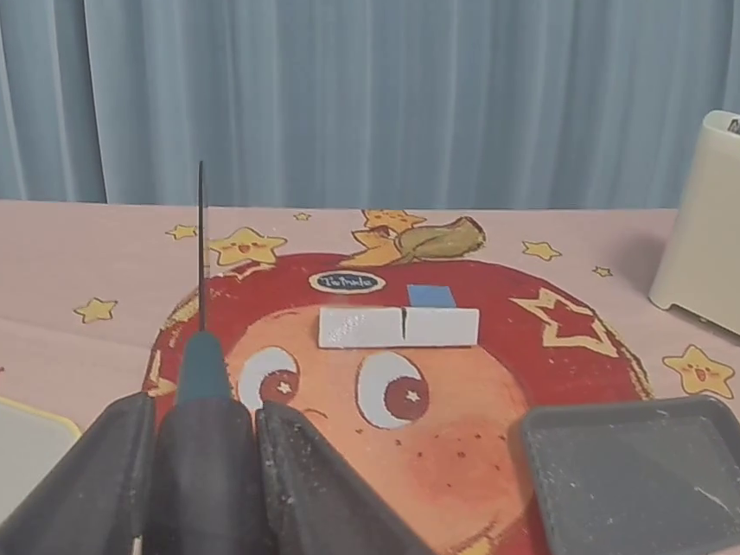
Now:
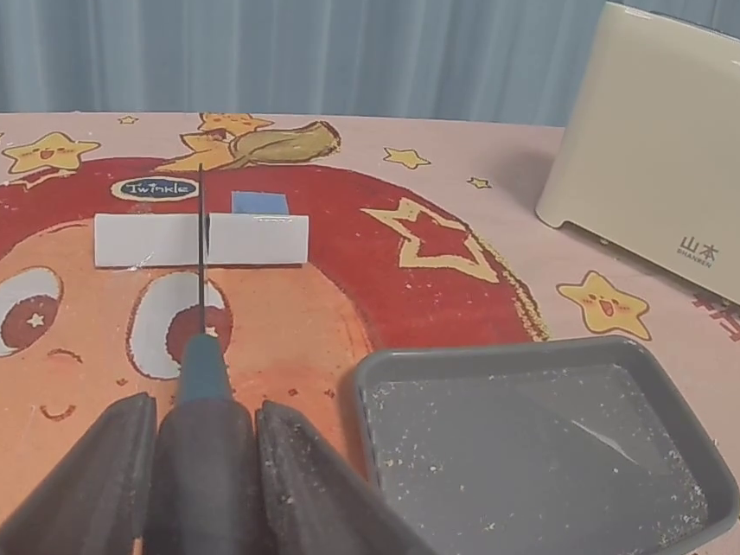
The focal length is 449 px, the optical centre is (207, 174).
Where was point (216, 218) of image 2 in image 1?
[408, 312]
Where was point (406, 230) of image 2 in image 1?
[546, 316]
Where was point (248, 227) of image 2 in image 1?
[431, 318]
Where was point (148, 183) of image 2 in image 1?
[337, 277]
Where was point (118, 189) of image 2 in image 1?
[314, 282]
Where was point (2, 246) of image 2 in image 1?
[237, 329]
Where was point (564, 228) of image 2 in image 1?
[671, 310]
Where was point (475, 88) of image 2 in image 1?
[593, 158]
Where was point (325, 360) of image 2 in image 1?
[496, 415]
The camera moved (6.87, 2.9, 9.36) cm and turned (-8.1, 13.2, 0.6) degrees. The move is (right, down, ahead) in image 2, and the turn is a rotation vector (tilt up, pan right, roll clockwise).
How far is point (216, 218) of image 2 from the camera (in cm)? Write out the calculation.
Same point in image 1: (408, 312)
Lens distortion: too large to triangulate
Estimated depth ≈ 24.0 cm
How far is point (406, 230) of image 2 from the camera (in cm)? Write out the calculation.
Same point in image 1: (546, 316)
Lens distortion: too large to triangulate
Estimated depth ≈ 27.9 cm
